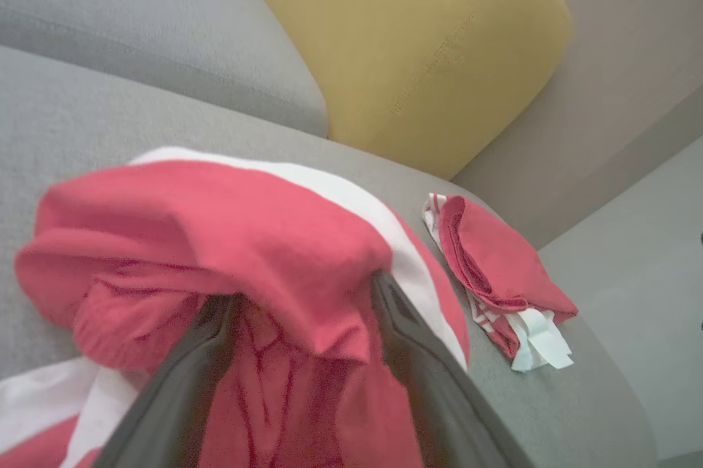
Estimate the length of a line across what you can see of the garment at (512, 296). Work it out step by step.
Actual size ≈ 19.0 cm
Edge pixels: (439, 194), (563, 367)
Size in the image = sqrt((563 - 439)^2 + (367 - 194)^2) = 213 px
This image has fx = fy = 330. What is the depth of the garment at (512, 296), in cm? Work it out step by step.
Distance from the camera = focal length * actual size / size in the image = 330 * 19.0 / 213 = 29.4 cm
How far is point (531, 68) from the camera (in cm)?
54.1
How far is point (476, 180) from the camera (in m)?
0.72
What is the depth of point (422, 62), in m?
0.50
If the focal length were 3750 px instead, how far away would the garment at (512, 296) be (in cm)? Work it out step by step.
Distance from the camera = focal length * actual size / size in the image = 3750 * 19.0 / 213 = 334.5 cm
